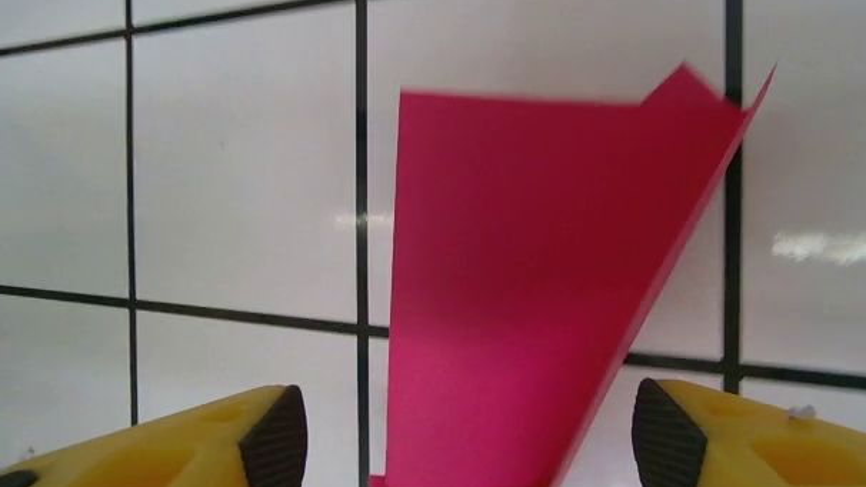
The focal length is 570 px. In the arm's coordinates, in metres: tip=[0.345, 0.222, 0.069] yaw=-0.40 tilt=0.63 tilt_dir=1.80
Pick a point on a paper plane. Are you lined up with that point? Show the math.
Paper plane: at (543, 300)
Where the gripper would land if it went straight down: (537, 356)
Gap right in the image ≈ 0.002 m
Gap up in the image ≈ 0.014 m
Image right, in the arm's axes = (cos(yaw), sin(yaw)) = (cos(-0.40), sin(-0.40)) = (0.921, -0.389)
Image up, in the arm's axes = (-sin(yaw), cos(yaw)) = (0.389, 0.921)
Move = gap right × image right + gap up × image up = 0.002 × (0.921, -0.389) + 0.014 × (0.389, 0.921) = (0.007, 0.012) m
Target = tip + move = (0.345, 0.222) + (0.007, 0.012) = (0.352, 0.234) m
Distance to move = √(0.007² + 0.012²) = 0.014 m
Lined up (within 0.02 m)? 0.014 < 0.02, so yes
